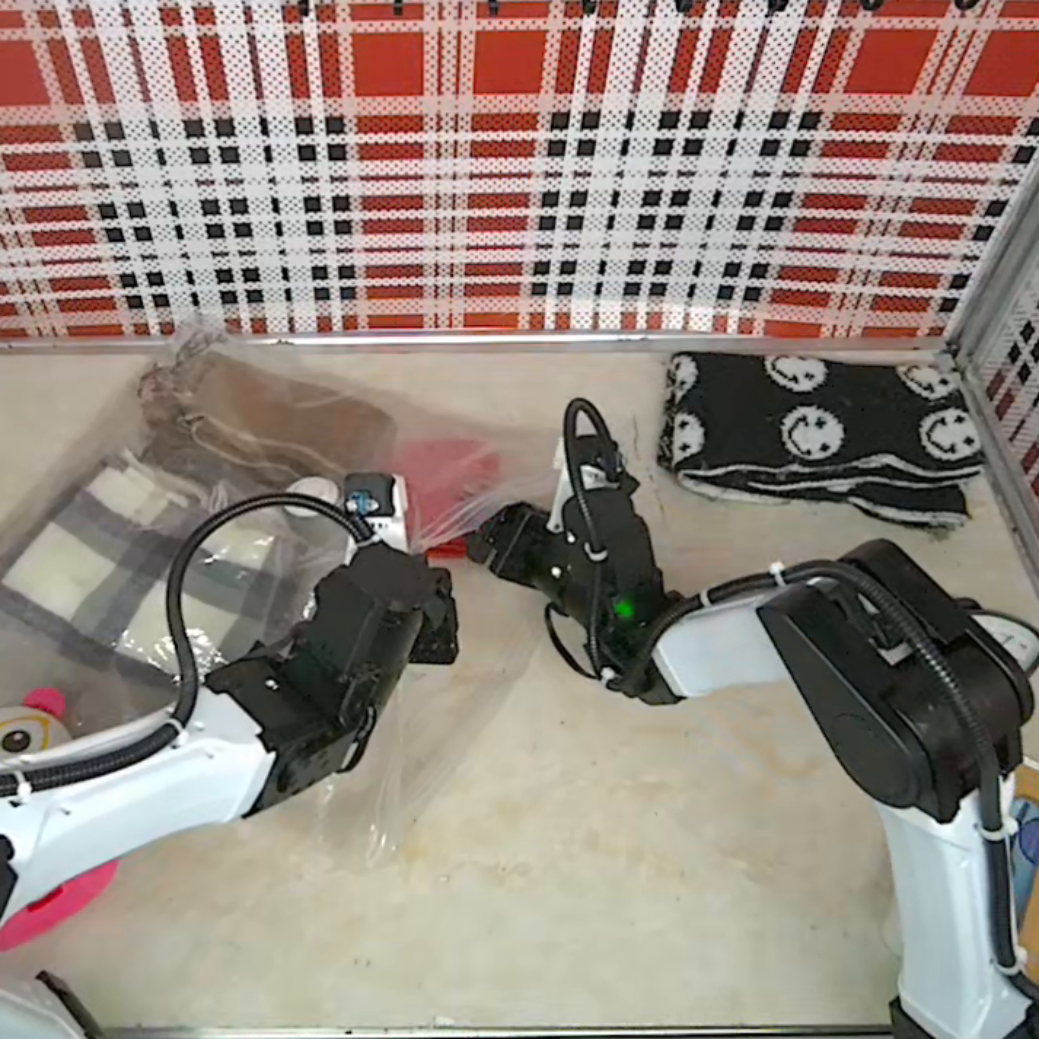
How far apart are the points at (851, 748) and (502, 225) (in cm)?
73.3
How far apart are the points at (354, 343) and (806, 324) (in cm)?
54.2
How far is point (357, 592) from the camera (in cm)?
63.5
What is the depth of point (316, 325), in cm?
129.0
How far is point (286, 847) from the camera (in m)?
0.869
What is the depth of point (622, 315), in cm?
127.3
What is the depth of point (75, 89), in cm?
102.7
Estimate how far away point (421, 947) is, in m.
0.825
